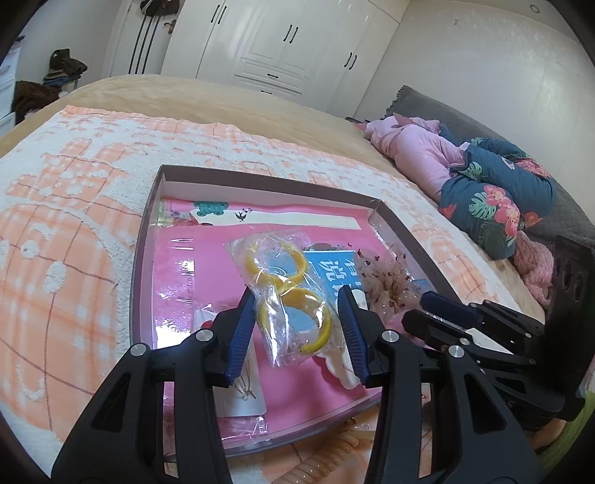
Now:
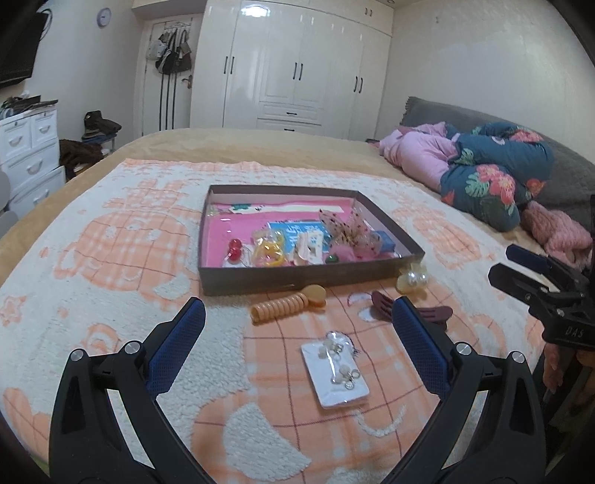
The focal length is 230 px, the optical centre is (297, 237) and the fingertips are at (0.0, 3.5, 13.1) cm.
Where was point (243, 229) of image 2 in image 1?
[217, 268]
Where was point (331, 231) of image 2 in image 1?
[367, 281]
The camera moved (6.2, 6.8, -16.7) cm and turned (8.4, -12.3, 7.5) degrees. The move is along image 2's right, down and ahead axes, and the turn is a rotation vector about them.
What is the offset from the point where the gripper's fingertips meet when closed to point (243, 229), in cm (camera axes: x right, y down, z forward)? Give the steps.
In image 1: (217, 268)
Lens distortion: small
With the camera's turn undone = (217, 268) rotated by (-8.4, 12.3, -7.5) degrees = (274, 308)
Disparity in y = 308 - 229 = 79 px
Pixels from centre = 308 - 237 = 71 px
Depth = (focal length * move down - pixels from centre * move ahead) / disparity = (230 * 6.8 - 71 * (-16.7)) / 79 = (1564 - (-1185.7)) / 79 = 2749.7 / 79 = 34.8 cm
Right of the camera = (x - centre x) * depth / focal length = (243 - 297) * 34.8 / 230 = -8.2 cm
Down from the camera = (y - centre y) * depth / focal length = (229 - 237) * 34.8 / 230 = -1.2 cm
Offset = (right, down, depth) - fingertips = (-8.2, -1.2, 34.8) - (0.0, 3.5, 13.1) = (-8.2, -4.7, 21.7) cm
Would closing now pinch that exact spot? no
